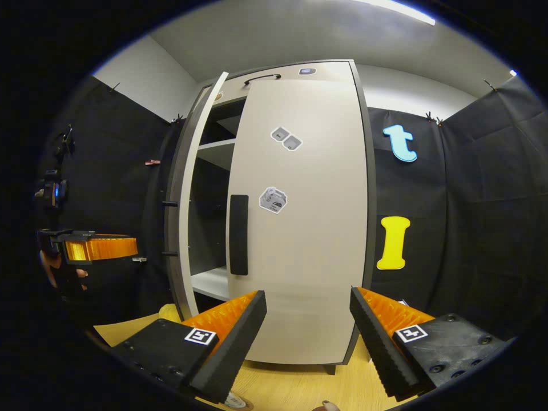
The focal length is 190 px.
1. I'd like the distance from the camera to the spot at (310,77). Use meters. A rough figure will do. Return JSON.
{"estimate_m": 0.37}
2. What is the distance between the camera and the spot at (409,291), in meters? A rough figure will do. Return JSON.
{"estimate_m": 0.72}
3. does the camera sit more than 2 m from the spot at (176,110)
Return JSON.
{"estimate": false}
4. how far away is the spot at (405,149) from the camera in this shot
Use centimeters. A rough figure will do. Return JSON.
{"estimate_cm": 78}
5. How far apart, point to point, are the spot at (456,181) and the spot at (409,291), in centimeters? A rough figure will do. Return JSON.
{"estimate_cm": 77}
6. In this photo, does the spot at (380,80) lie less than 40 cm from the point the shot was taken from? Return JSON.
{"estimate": false}
